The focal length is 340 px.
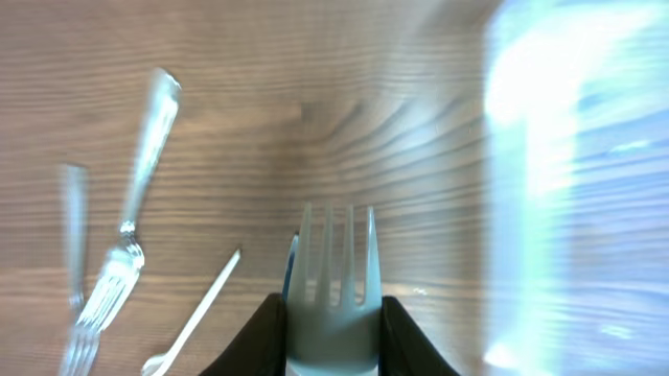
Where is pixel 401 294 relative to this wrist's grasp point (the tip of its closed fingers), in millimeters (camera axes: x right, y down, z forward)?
(46, 38, 137)

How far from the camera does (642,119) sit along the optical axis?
0.195 metres

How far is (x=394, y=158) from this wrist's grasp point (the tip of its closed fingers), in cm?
13.9

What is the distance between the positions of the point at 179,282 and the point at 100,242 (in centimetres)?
6.8

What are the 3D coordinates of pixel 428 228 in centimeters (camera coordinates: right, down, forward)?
(6.1, 2.6, 22.3)

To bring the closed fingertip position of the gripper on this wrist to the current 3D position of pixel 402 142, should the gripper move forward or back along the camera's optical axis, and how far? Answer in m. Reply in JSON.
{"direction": "forward", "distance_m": 0.120}

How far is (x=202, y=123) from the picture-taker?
0.229 m

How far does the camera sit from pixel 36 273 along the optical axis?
0.879 ft

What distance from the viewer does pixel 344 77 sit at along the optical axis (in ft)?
0.698

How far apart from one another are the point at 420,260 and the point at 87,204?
0.246 metres

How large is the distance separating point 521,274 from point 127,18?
0.310 metres

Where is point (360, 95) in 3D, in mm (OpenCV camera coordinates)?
(15, -59, 213)

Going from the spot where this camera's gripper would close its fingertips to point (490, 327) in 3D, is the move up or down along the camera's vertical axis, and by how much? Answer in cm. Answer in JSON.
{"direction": "down", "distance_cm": 6.0}

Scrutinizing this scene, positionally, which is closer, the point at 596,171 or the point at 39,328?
the point at 596,171

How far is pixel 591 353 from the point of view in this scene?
223 millimetres

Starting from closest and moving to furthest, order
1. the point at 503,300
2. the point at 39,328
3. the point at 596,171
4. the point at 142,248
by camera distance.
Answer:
the point at 596,171 < the point at 503,300 < the point at 142,248 < the point at 39,328

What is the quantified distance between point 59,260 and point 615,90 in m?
0.401

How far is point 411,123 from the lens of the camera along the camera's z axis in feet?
0.697

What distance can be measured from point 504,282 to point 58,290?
336mm

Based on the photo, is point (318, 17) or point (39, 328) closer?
point (318, 17)

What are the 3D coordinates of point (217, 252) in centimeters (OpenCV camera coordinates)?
(-8.5, 4.6, 24.5)

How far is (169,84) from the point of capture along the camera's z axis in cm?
22.7

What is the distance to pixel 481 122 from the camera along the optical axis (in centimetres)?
20.7

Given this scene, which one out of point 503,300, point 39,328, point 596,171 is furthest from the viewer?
point 39,328

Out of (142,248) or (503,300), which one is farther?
(142,248)

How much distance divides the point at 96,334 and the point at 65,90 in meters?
0.190

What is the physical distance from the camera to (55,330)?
27.5 centimetres
